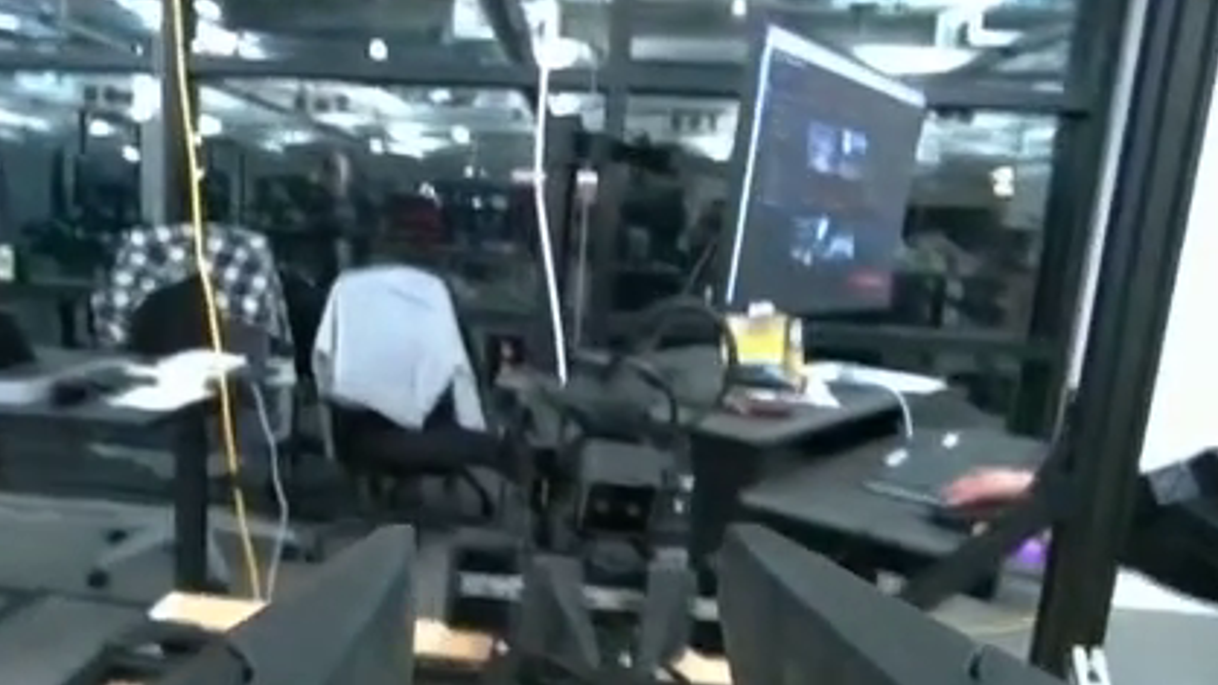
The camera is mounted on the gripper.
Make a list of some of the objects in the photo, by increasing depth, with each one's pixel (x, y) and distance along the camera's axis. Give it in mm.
computer monitor: [823, 164], 1612 mm
office chair: [173, 319], 3022 mm
plaid shirt: [240, 263], 3204 mm
office chair: [380, 456], 3289 mm

